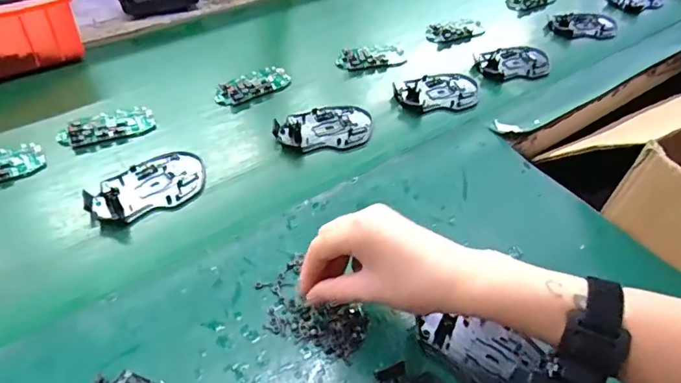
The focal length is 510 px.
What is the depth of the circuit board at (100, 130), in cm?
56.3
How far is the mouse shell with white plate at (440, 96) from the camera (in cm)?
64.7
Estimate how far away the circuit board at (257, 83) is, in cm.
63.2
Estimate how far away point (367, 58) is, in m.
0.686
